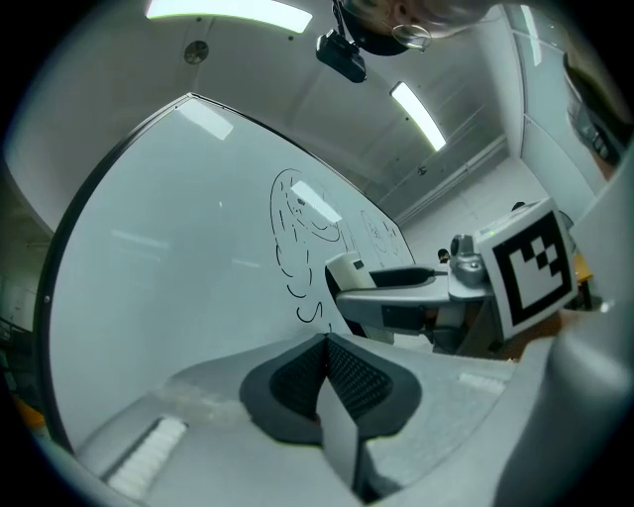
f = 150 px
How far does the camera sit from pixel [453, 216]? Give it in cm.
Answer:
around 183.0cm
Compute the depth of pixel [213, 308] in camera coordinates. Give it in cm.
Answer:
around 10.5cm
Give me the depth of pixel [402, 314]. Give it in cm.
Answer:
around 9.8cm
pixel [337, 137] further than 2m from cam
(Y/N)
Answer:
N
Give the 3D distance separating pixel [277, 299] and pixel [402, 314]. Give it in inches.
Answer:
around 4.7in
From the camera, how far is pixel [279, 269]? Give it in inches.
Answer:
around 6.7in
